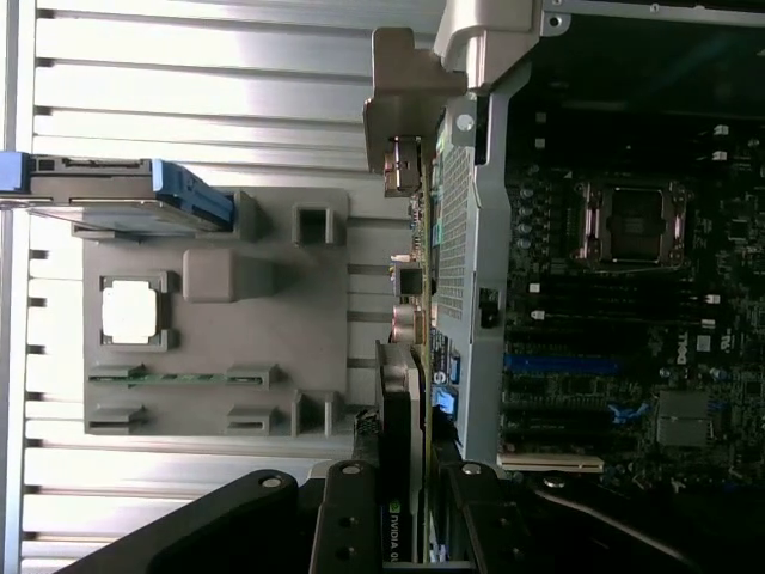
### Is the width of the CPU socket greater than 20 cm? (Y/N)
N

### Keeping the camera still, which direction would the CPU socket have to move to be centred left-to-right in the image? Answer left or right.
left

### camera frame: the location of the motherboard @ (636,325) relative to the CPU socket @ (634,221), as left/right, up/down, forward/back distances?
0.4 cm right, 8.6 cm down, 0.4 cm forward

